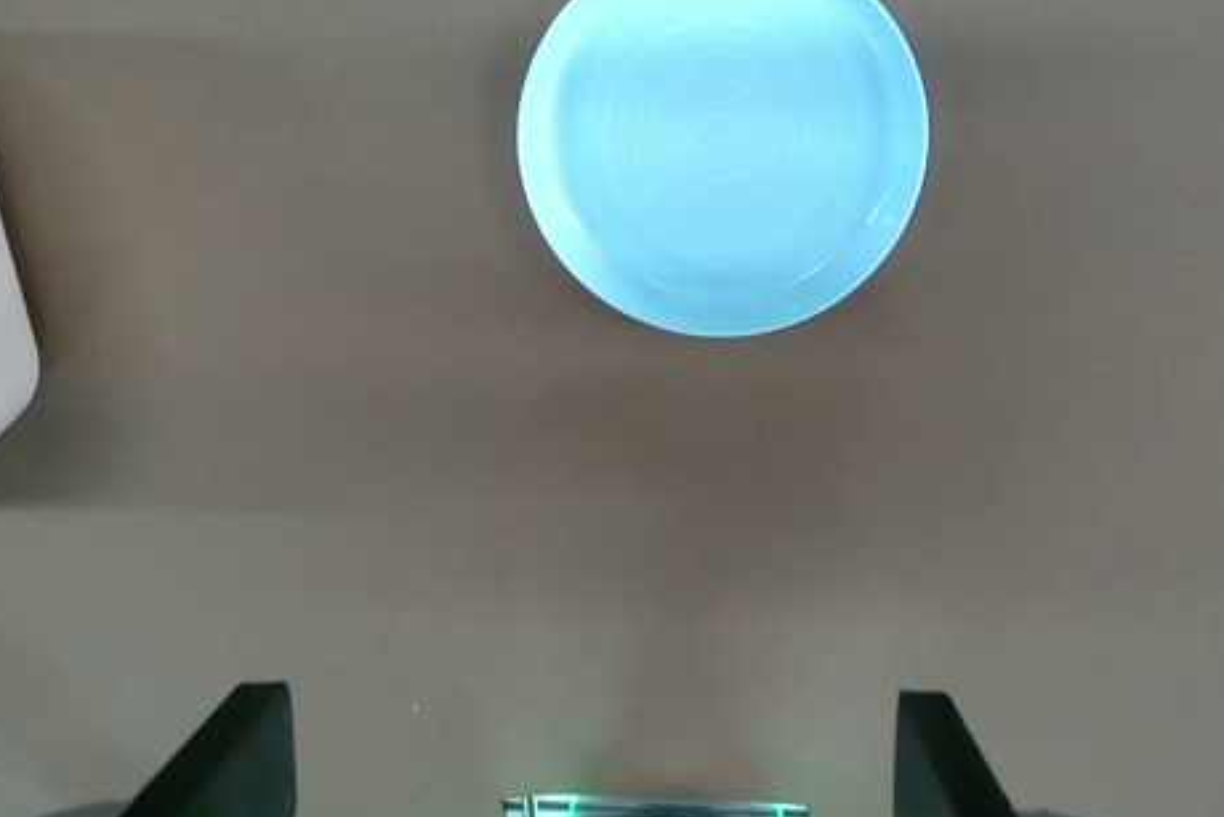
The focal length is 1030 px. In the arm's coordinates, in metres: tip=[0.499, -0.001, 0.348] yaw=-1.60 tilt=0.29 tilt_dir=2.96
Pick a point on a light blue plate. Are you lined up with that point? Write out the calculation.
Light blue plate: at (722, 137)
Going straight down, the gripper lands at: (674, 175)
Offset right in the image ≈ 0.022 m
Offset up in the image ≈ 0.018 m
Image right, in the arm's axes = (cos(yaw), sin(yaw)) = (cos(-1.60), sin(-1.60)) = (-0.029, -1.000)
Image up, in the arm's axes = (-sin(yaw), cos(yaw)) = (1.000, -0.029)
Move = offset right × image right + offset up × image up = 0.022 × (-0.029, -1.000) + 0.018 × (1.000, -0.029) = (0.017, -0.023) m
Target = tip + move = (0.499, -0.001) + (0.017, -0.023) = (0.516, -0.024) m
Length of the move = √(0.017² + (-0.023)²) = 0.029 m
Lined up (within 0.02 m)? 0.029 ≥ 0.02, so no
